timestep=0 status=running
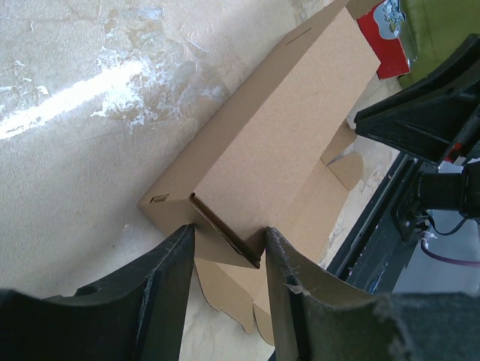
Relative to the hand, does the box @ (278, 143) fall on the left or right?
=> right
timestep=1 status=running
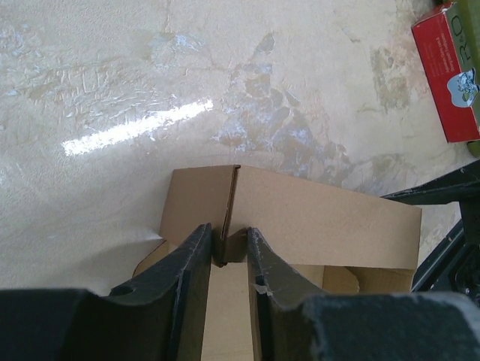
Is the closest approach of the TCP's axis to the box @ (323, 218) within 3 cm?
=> no
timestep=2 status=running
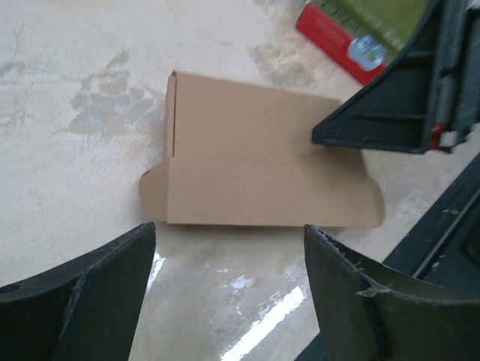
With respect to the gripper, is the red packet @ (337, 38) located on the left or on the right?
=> right
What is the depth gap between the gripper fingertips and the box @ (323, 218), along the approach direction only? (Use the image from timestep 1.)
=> 1.9 cm
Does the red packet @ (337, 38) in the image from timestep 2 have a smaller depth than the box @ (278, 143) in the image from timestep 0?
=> no
